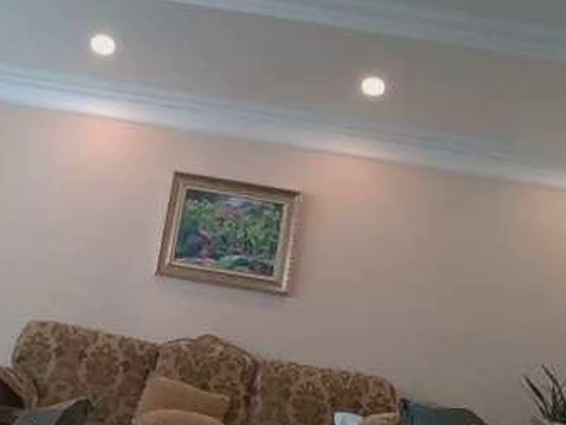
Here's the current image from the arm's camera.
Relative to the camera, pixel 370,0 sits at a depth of 333.7 centimetres.
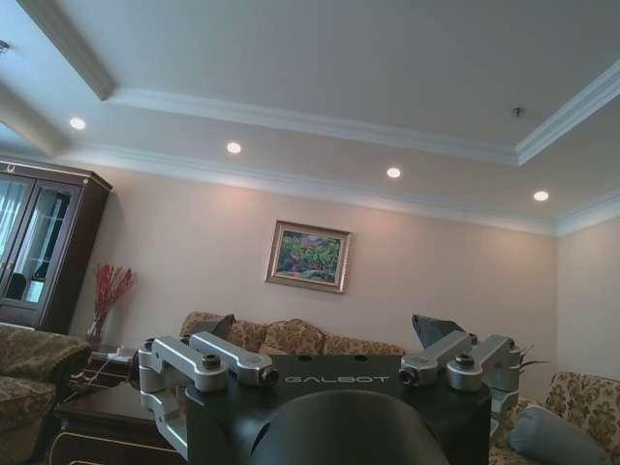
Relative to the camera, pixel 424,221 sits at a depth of 402.8 centimetres.
